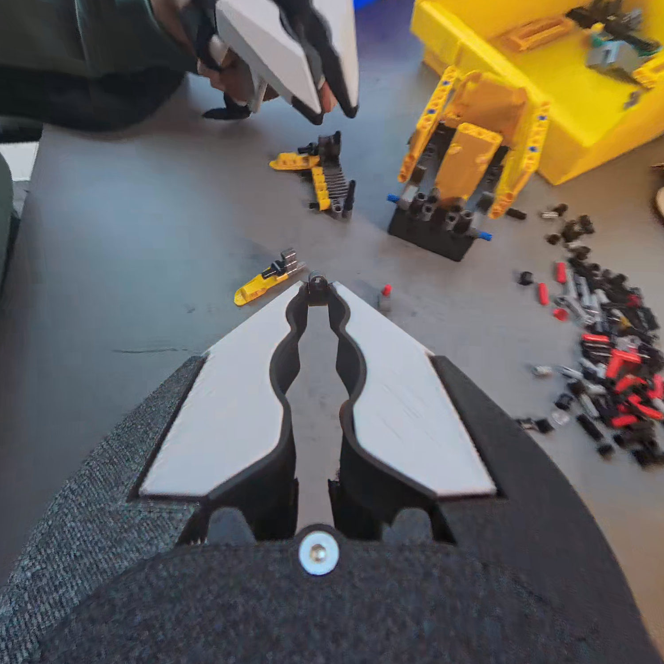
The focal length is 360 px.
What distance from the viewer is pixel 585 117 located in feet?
1.100

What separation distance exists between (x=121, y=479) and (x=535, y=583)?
69 mm

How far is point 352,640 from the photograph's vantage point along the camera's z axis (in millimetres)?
45

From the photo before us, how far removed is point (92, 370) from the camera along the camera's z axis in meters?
0.203

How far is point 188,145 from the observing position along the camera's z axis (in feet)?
0.912

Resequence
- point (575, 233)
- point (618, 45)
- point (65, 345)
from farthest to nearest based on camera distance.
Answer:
1. point (618, 45)
2. point (575, 233)
3. point (65, 345)

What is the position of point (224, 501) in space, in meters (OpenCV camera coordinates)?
(-0.019, 0.030, 0.063)

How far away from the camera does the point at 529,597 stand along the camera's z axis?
1.93 inches

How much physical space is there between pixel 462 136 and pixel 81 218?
253 mm

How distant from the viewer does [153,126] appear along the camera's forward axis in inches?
11.07

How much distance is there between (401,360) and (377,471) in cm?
3.3

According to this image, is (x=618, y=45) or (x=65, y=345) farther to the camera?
(x=618, y=45)

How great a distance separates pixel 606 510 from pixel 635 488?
0.024 m

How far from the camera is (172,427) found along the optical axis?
75 mm

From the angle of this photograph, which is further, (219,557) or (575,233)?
(575,233)

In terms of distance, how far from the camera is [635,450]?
0.216 metres

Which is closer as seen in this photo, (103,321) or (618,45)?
(103,321)

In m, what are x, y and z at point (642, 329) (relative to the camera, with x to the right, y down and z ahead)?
(0.208, -0.002, 0.248)

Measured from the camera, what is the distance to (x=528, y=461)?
0.071 m

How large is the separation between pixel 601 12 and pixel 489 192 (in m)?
0.336

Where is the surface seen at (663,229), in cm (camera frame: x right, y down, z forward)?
(26.5, -8.3, 29.3)

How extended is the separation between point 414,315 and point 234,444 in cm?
18.6

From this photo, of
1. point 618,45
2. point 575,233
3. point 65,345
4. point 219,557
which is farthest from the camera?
point 618,45
